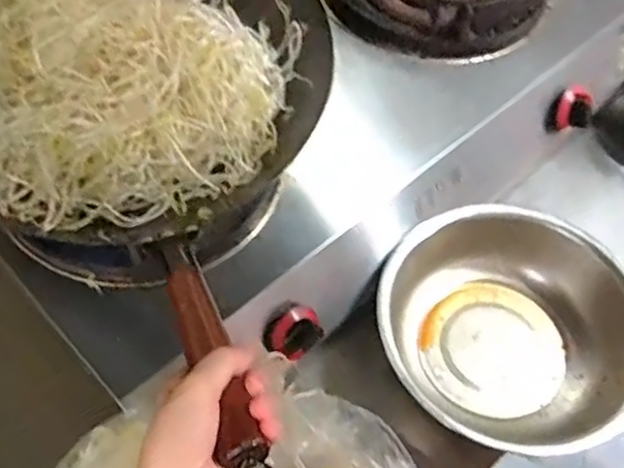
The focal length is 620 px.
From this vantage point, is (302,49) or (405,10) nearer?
(302,49)

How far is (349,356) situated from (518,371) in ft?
0.647

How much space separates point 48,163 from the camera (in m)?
0.546

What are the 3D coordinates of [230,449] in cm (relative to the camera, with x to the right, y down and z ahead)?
(-4.7, 12.6, 34.7)

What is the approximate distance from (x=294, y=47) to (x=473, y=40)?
256mm

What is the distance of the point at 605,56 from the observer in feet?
2.902

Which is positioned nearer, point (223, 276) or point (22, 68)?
point (22, 68)

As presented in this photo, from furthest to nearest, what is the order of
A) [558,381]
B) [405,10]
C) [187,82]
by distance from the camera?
[405,10] > [558,381] > [187,82]

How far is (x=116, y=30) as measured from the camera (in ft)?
1.830

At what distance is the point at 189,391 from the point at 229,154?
29.2cm

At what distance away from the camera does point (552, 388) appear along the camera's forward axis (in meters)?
0.690

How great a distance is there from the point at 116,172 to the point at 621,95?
2.306 feet

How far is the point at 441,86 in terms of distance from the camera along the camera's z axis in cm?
149.4

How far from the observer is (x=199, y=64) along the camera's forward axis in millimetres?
591

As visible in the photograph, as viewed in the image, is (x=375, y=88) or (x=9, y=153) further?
(x=375, y=88)

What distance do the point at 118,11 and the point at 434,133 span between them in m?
1.117

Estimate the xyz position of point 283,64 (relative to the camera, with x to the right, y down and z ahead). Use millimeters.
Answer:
(-29, -160, 631)

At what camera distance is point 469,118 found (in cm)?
151.8

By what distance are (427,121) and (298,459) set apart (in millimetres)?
1205

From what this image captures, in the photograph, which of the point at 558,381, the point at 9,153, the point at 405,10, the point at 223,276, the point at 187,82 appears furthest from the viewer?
the point at 223,276

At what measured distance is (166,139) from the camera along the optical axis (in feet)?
1.880

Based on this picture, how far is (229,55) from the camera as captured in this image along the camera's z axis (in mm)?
615

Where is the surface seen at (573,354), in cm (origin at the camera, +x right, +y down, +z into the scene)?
(29.5, 13.9, 70.5)
